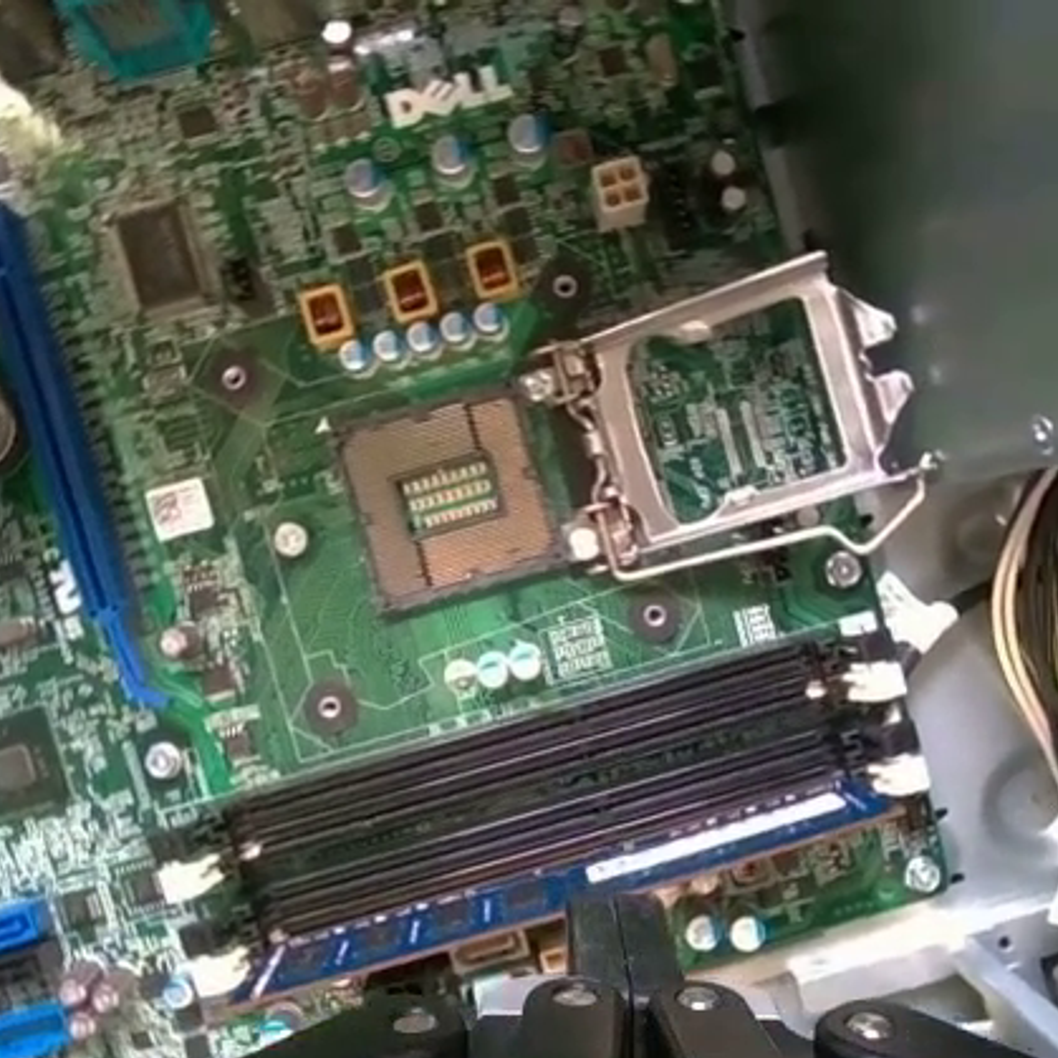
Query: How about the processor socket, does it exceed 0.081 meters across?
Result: No
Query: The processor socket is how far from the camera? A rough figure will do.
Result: Approx. 0.22 meters
